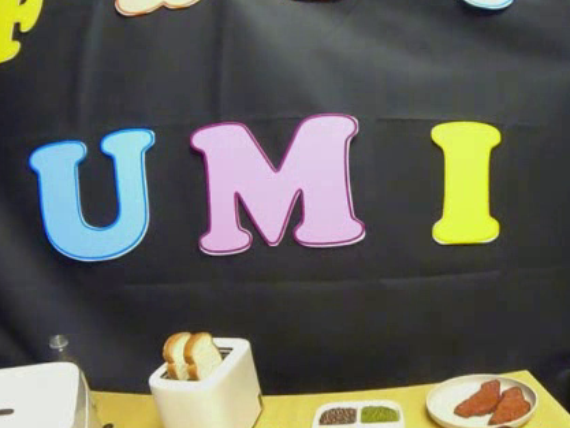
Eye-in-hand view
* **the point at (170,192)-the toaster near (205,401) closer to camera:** the toaster near (205,401)
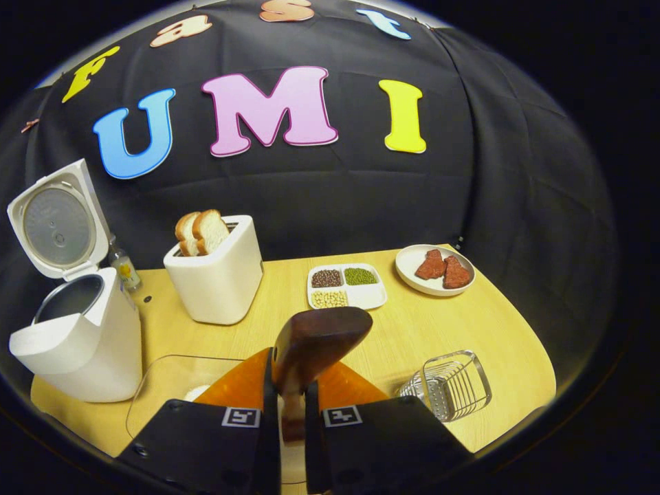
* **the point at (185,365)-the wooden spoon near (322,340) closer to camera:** the wooden spoon near (322,340)
